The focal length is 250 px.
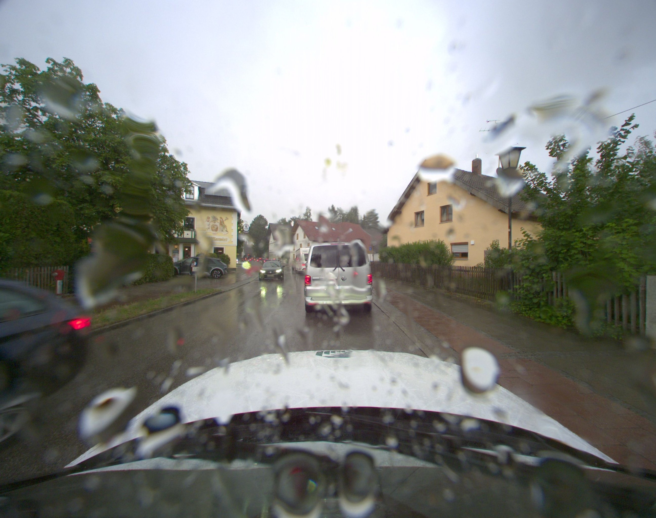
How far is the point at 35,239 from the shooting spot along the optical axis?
7.83m

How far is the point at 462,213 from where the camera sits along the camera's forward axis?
16033 millimetres

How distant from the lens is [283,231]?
74.3 metres

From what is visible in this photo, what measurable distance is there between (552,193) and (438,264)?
5528mm

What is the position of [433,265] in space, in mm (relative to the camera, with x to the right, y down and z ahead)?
(4461, 353, 10836)

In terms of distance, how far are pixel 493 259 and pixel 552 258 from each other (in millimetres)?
5296

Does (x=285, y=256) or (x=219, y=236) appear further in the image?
(x=285, y=256)

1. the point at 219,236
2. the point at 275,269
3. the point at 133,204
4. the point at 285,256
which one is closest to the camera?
the point at 133,204

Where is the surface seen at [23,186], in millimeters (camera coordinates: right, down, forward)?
(-12291, -2802, 9747)

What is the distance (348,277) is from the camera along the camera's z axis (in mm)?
6349

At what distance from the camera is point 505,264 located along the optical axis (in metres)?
6.21

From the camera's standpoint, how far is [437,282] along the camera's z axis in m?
10.5

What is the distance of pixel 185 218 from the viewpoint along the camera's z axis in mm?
13964

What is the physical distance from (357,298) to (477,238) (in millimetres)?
12202

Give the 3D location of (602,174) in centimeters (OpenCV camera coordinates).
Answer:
(532, -162, 483)

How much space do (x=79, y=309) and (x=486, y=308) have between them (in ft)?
26.9

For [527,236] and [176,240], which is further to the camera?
[176,240]

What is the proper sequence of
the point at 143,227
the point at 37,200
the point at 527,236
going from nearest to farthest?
1. the point at 527,236
2. the point at 37,200
3. the point at 143,227

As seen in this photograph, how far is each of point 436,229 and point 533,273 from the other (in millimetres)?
12788

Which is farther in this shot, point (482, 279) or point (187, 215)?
point (187, 215)

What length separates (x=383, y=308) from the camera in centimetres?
626

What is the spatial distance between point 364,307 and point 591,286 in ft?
14.3

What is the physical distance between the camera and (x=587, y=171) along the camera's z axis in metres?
5.34
